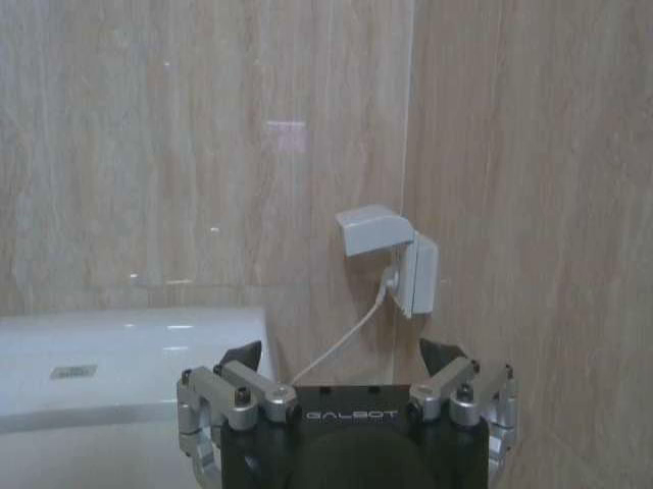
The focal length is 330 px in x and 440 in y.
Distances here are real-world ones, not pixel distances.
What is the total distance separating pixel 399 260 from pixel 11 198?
633 millimetres

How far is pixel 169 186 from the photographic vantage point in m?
0.574

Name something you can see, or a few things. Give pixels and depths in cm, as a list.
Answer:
- white wall socket (406, 277): 53.6 cm

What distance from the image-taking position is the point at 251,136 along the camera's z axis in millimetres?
585

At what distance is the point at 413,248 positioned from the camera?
20.77 inches

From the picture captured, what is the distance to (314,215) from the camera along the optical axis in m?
0.632

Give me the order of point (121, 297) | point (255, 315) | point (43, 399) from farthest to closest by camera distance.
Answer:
1. point (121, 297)
2. point (255, 315)
3. point (43, 399)

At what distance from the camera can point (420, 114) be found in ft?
1.903

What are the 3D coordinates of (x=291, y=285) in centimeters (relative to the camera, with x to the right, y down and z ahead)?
(-7.6, 5.2, 64.5)

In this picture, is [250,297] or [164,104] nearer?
[164,104]

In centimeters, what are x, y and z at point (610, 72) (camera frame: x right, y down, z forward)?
(22.5, -10.7, 26.3)

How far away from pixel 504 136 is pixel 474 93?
7.9 centimetres

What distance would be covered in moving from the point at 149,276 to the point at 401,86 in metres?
0.522

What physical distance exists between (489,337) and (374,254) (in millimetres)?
288

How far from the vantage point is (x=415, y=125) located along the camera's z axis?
0.603 meters

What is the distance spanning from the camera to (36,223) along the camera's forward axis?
1.769 feet

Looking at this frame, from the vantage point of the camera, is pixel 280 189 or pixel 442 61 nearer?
pixel 442 61

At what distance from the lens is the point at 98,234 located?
1.846ft
